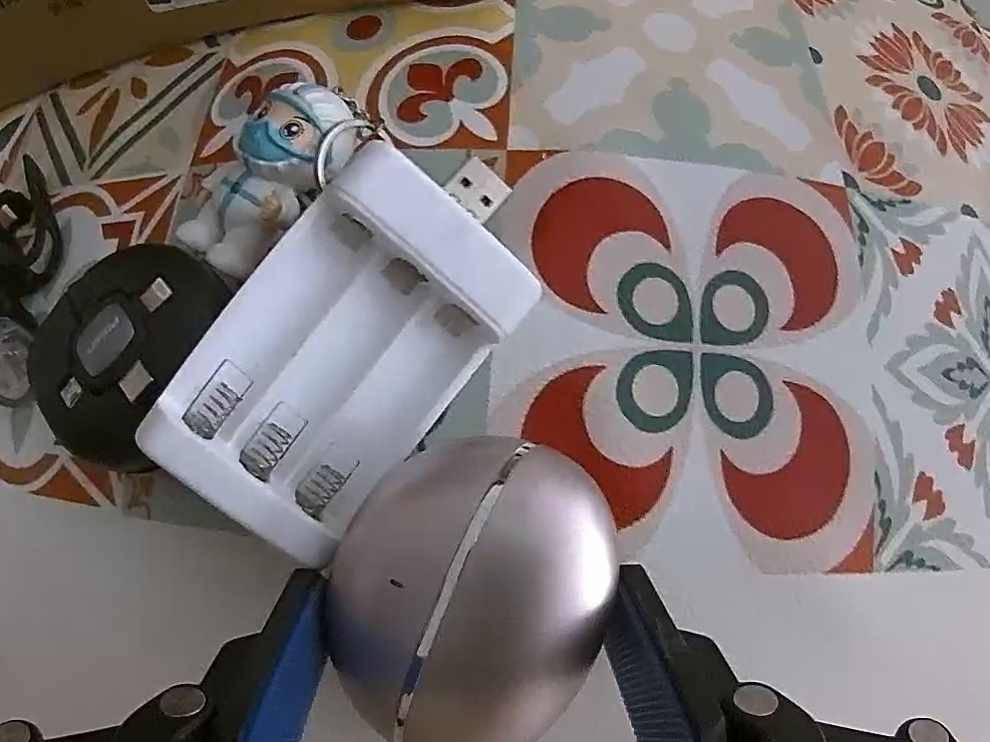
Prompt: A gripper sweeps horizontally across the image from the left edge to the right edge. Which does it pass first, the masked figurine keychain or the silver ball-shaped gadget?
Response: The masked figurine keychain

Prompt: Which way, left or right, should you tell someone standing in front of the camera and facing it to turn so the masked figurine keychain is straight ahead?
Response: Right

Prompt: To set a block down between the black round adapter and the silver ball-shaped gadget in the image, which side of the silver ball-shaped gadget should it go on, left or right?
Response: Left

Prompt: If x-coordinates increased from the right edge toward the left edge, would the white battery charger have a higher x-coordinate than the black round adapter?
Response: No

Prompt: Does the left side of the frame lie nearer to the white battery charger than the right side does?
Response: Yes

